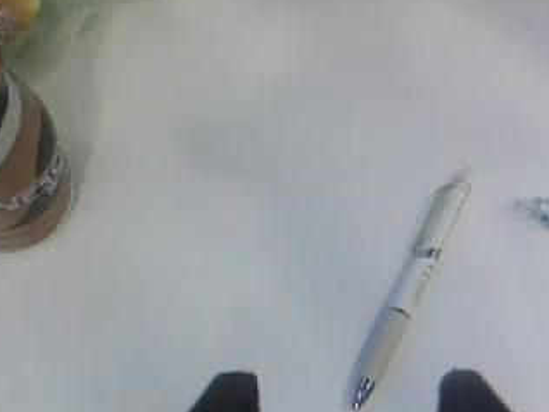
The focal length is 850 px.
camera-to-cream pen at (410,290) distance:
43 cm
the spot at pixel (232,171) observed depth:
46 cm
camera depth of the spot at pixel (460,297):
44 cm
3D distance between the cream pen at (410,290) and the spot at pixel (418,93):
12 cm
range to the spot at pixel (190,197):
45 cm
